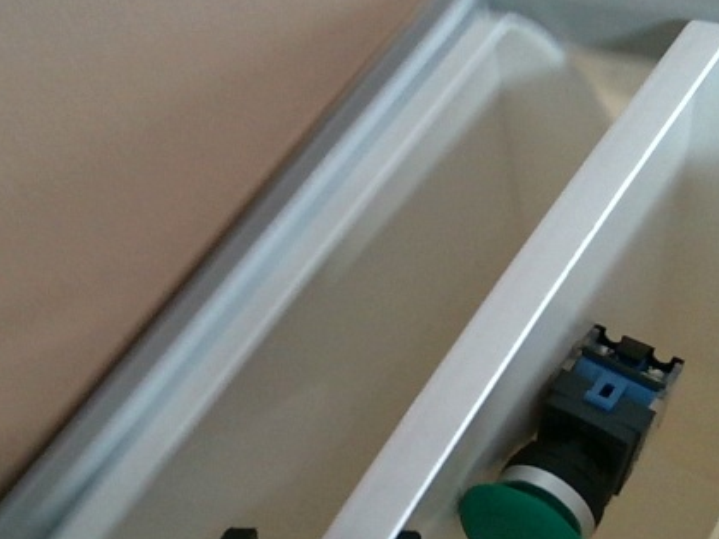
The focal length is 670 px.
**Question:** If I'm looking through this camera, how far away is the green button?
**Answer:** 6.8 in

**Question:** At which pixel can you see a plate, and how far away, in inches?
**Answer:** Not visible

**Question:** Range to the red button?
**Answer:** Not in the image

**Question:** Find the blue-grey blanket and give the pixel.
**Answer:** Not found

